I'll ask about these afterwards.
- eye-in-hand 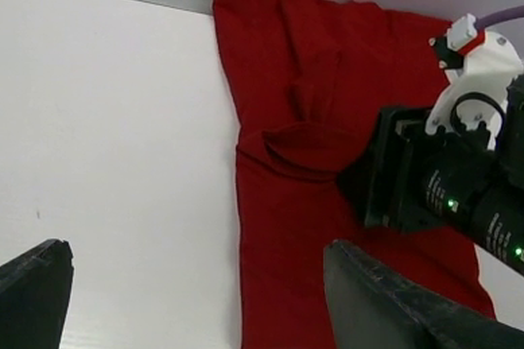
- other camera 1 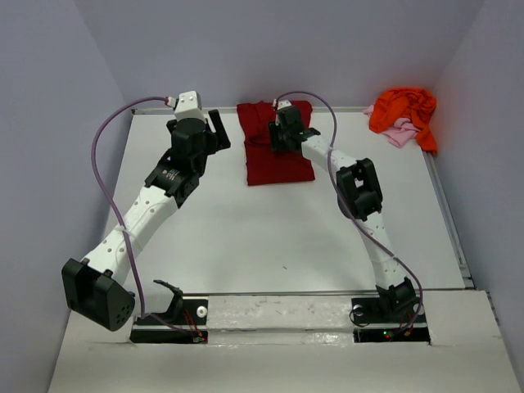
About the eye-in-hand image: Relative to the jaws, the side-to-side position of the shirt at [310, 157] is 9.1 cm right.
